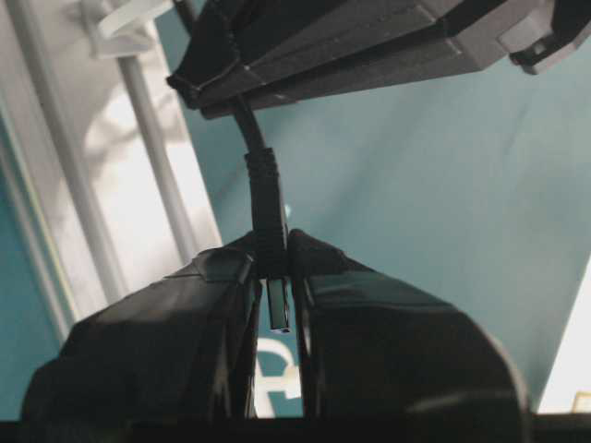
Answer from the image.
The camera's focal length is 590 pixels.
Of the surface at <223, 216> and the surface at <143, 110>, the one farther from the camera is the surface at <223, 216>.
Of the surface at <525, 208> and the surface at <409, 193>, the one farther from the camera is the surface at <525, 208>.
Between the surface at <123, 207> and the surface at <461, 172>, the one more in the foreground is the surface at <123, 207>.
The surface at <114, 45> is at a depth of 19cm.
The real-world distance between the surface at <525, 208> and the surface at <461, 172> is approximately 7cm.
